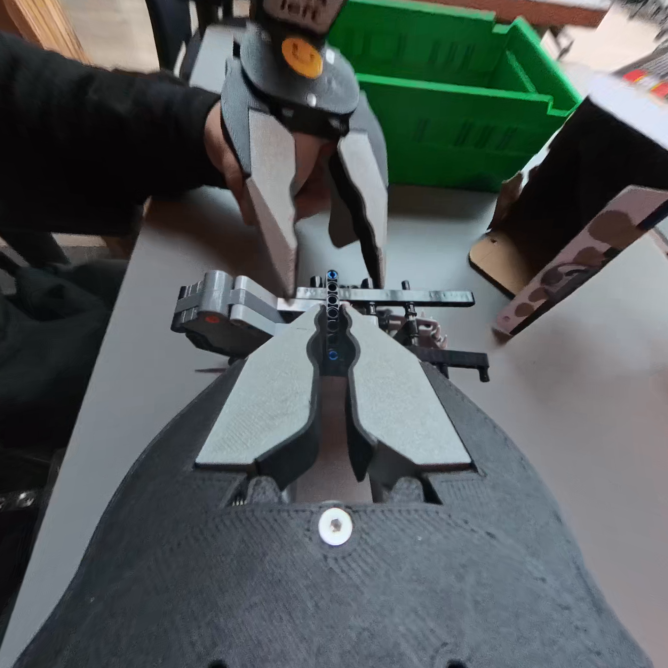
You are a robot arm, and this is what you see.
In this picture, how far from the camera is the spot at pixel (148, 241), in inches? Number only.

10.6

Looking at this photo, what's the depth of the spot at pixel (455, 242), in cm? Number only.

30.8

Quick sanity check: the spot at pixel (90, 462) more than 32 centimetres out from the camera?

Nope

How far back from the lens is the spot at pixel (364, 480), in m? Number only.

0.190

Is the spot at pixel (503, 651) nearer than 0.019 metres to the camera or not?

Nope

